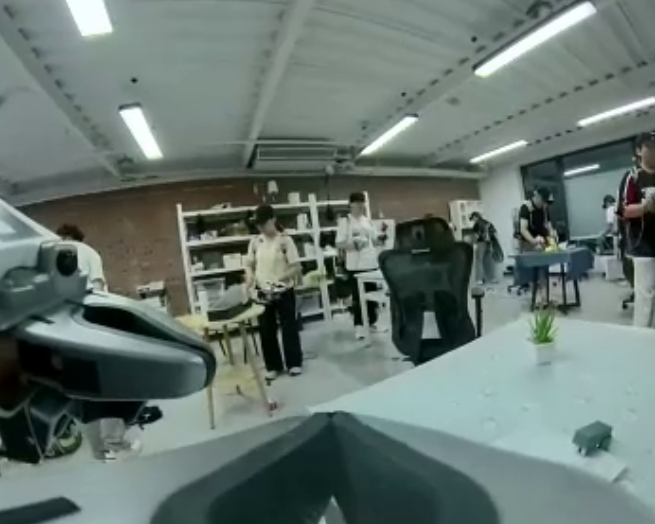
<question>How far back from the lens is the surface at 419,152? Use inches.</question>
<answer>208.7 in</answer>
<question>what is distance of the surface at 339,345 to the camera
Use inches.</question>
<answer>127.4 in</answer>
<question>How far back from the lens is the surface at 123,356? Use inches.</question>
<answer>4.5 in</answer>
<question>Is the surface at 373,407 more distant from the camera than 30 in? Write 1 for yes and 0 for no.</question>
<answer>0</answer>
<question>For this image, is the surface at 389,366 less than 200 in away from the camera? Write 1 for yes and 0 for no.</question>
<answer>1</answer>
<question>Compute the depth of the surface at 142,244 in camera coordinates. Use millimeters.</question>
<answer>4028 mm</answer>
